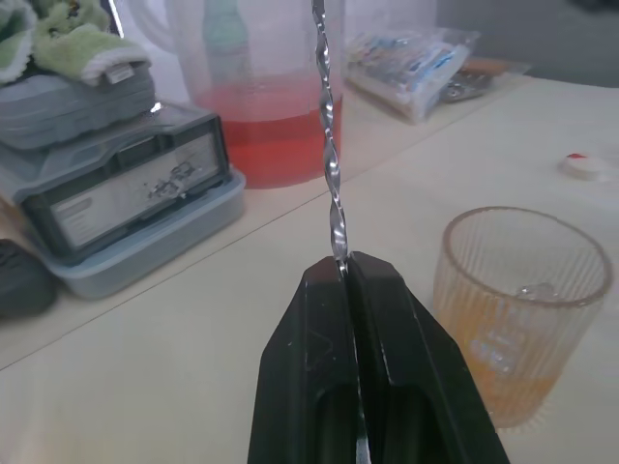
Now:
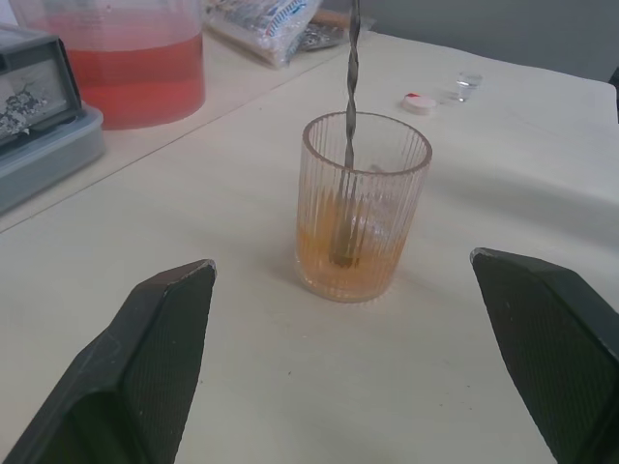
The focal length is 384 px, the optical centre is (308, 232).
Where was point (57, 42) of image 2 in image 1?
[216, 118]
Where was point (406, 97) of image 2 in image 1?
[568, 158]
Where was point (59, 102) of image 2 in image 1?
[211, 169]
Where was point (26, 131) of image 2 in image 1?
[183, 196]
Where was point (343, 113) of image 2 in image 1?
[492, 209]
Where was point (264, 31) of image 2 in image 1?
[404, 86]
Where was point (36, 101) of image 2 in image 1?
[193, 169]
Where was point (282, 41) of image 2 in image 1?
[423, 96]
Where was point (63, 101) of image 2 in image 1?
[215, 168]
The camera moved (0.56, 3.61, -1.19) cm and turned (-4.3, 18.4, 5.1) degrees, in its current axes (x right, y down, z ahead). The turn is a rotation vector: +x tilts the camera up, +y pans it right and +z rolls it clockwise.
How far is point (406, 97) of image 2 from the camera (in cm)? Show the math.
Same point in image 1: (568, 158)
Lens distortion: small
Corrected for the turn = (568, 158) rotated by (4.3, -18.4, -5.1) degrees = (411, 125)
Shift in y = 125 − 97 = 28 px
Pixels from centre = 125 − 232 = -107 px
Depth = (focal length × move down − pixels from centre × move ahead) ÷ shift = (384 × 3.61 − (-107) × (-1.19)) ÷ 28 = (1386.24 − 127.33) ÷ 28 = 1258.91 ÷ 28 = 45.0 cm
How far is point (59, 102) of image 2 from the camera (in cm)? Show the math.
Same point in image 1: (211, 169)
Lens distortion: small
Corrected for the turn = (211, 169) rotated by (4.3, -18.4, -5.1) degrees = (52, 143)
Shift in y = 143 − 102 = 41 px
Pixels from centre = 143 − 232 = -89 px
Depth = (focal length × move down − pixels from centre × move ahead) ÷ shift = (384 × 3.61 − (-89) × (-1.19)) ÷ 41 = (1386.24 − 105.91) ÷ 41 = 1280.33 ÷ 41 = 31.2 cm
